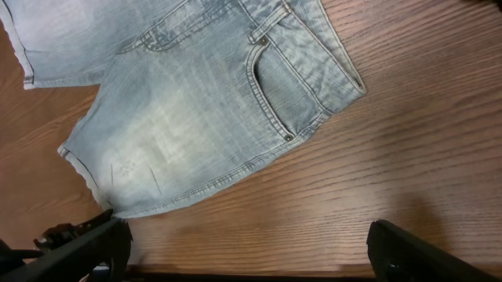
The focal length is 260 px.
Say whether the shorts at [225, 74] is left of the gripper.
Yep
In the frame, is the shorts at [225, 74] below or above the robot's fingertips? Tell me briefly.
The shorts at [225, 74] appears above the robot's fingertips in the frame.
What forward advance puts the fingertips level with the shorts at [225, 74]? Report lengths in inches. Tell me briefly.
9.9 in along the approach axis.
